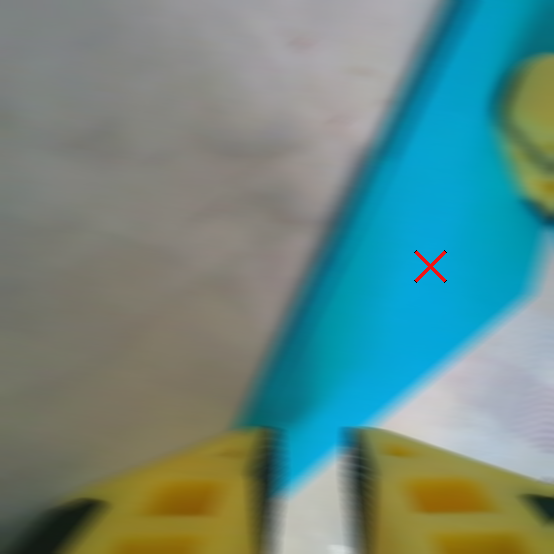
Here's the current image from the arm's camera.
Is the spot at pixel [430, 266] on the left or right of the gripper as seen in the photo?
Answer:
right
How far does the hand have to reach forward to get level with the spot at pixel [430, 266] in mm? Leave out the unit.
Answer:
38
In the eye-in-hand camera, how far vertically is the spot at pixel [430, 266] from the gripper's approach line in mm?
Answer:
up 24
